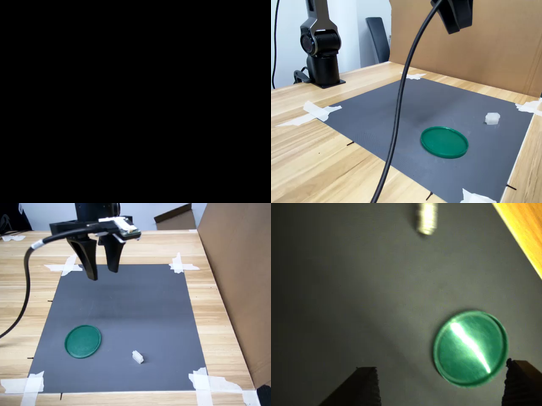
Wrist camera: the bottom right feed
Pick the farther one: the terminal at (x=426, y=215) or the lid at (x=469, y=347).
The lid.
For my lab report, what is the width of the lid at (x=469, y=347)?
Around 0.070 m.
